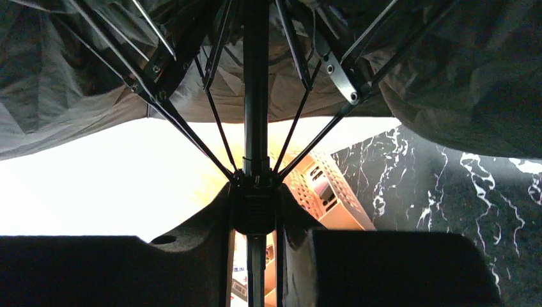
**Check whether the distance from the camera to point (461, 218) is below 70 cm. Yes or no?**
yes

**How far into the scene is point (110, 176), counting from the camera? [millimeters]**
802 mm

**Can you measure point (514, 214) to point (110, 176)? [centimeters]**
89.7 cm

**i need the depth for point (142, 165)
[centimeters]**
87.1 cm

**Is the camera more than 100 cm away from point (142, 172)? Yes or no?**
no

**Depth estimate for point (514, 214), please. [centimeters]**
33.9 cm

